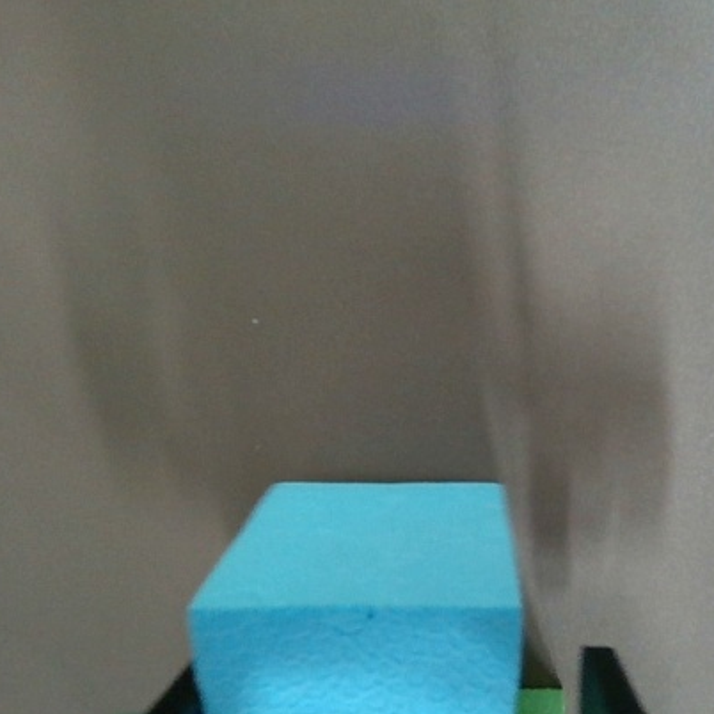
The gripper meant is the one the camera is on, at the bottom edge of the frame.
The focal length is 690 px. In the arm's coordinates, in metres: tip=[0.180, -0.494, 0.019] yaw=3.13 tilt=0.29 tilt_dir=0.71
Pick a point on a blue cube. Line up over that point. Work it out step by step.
Blue cube: pixel (357, 679)
Going straight down, the gripper lands at: (411, 690)
Error right in the picture ≈ 0.002 m
Error up in the picture ≈ 0.028 m
Picture right, in the arm's axes = (cos(yaw), sin(yaw)) = (cos(3.13), sin(3.13)) = (-1.000, 0.012)
Picture up, in the arm's axes = (-sin(yaw), cos(yaw)) = (-0.012, -1.000)
Move = error right * picture right + error up * picture up = 0.002 * (-1.000, 0.012) + 0.028 * (-0.012, -1.000) = (-0.002, -0.028) m
Target = tip + move = (0.180, -0.494) + (-0.002, -0.028) = (0.178, -0.522) m
Distance to move = sqrt((-0.002)^2 + (-0.028)^2) = 0.028 m
Lined up to begin with (within 0.02 m)? 0.028 >= 0.02, so no
